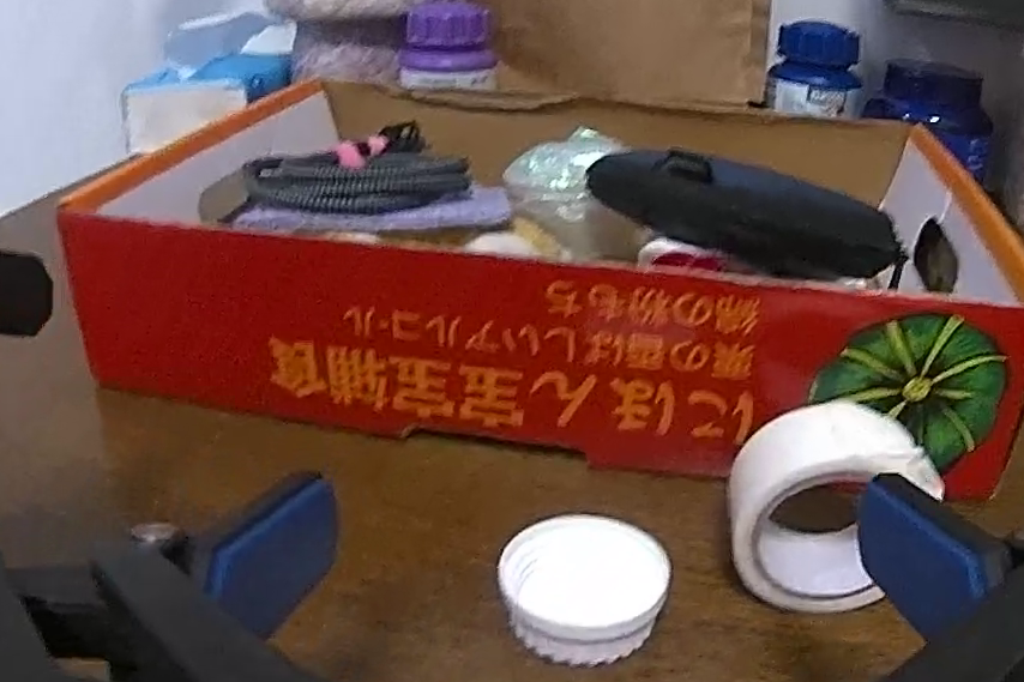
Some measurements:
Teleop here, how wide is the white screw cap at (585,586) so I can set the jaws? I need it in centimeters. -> 4 cm
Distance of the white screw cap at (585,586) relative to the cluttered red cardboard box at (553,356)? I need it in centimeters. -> 8 cm
